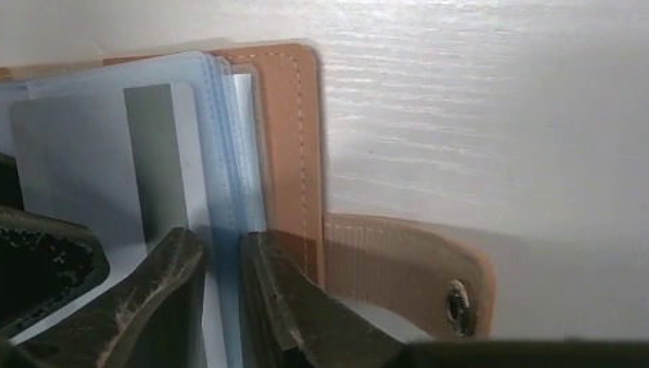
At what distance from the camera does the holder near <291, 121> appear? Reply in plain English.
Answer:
Somewhere near 144 millimeters.
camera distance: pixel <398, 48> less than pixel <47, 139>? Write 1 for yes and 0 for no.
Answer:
1
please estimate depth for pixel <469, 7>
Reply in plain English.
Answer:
Approximately 127 millimeters.
